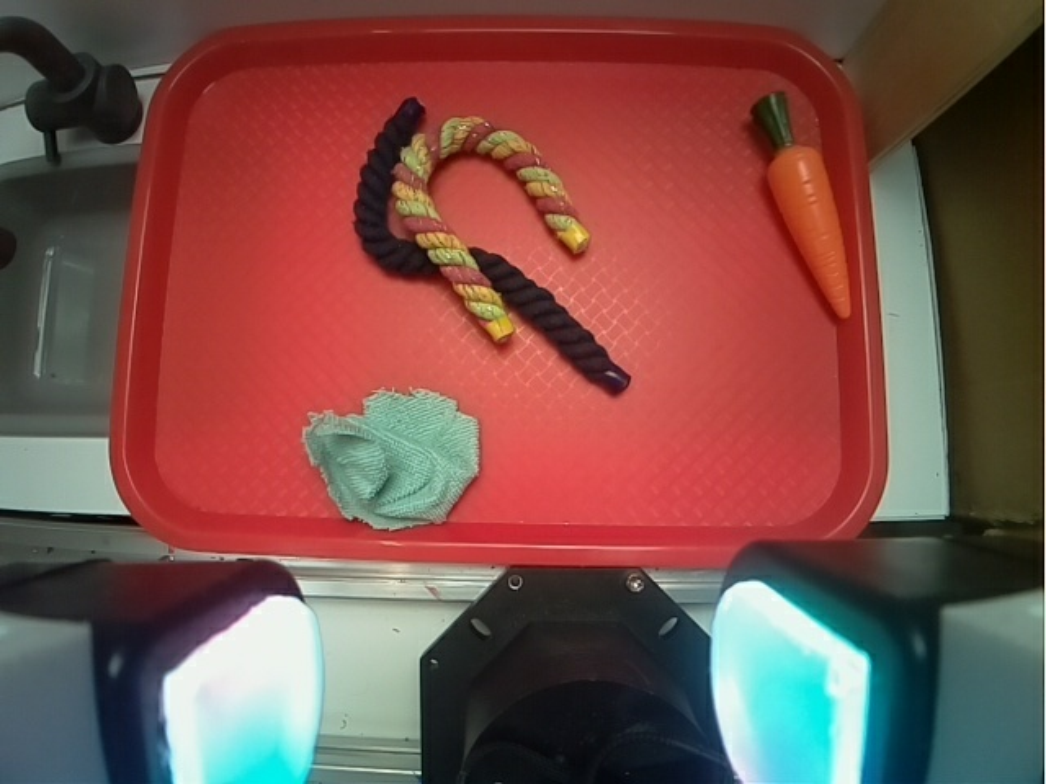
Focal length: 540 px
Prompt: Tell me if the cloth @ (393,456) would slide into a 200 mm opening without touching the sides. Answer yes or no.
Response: Yes.

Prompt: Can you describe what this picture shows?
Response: It shows a view from above of two short twisted ropes, a toy carrot and a crumpled cloth, with parts of a gripper at the bottom edge and a small sink with a dark tap at the left.

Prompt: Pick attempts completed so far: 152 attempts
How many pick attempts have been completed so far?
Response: So far, 152 attempts have been completed.

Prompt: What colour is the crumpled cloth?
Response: The crumpled cloth is a pale green-blue.

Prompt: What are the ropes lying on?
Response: They are lying on a red tray with a textured surface.

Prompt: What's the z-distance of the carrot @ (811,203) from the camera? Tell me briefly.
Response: The camera is separated from the carrot @ (811,203) by 269 mm.

